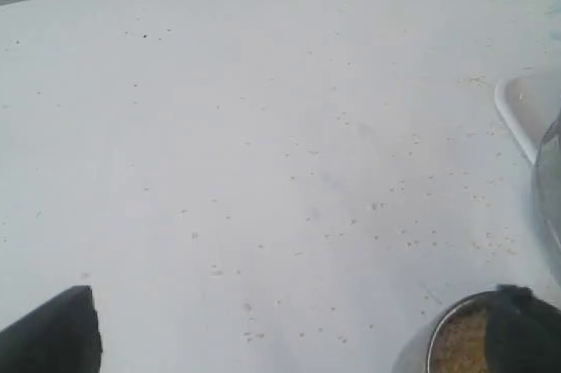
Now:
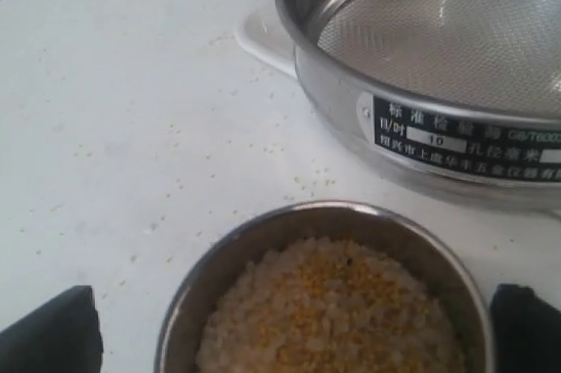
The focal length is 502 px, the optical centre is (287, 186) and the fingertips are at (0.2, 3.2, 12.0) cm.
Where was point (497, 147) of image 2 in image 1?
out of view
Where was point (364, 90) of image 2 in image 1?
out of view
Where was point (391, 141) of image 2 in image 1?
out of view
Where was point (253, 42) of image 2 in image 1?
[506, 105]
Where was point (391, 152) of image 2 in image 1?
out of view
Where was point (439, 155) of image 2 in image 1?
out of view
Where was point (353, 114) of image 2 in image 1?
out of view
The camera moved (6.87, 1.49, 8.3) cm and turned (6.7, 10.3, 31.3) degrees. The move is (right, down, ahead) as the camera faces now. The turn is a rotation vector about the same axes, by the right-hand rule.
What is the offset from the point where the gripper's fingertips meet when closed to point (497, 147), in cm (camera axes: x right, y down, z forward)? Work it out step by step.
Same point in image 1: out of view, so can't triangulate
Estimated depth: about 15.9 cm
Right of the camera = (x - centre x) * depth / focal length = (497 - 287) * 15.9 / 502 = 6.7 cm
Down from the camera = (y - centre y) * depth / focal length = (147 - 186) * 15.9 / 502 = -1.2 cm
Offset = (right, down, depth) - fingertips = (6.7, -1.2, 15.9) - (0.2, 3.2, 12.0) = (6.5, -4.4, 3.9) cm
Between the fingers? no
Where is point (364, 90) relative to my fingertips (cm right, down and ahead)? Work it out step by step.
Same point in image 1: out of view, so can't triangulate
Estimated depth: about 16.8 cm
Right of the camera = (x - centre x) * depth / focal length = (364 - 287) * 16.8 / 502 = 2.6 cm
Down from the camera = (y - centre y) * depth / focal length = (90 - 186) * 16.8 / 502 = -3.2 cm
Offset = (right, down, depth) - fingertips = (2.6, -3.2, 16.8) - (0.2, 3.2, 12.0) = (2.4, -6.4, 4.8) cm
Between the fingers? no
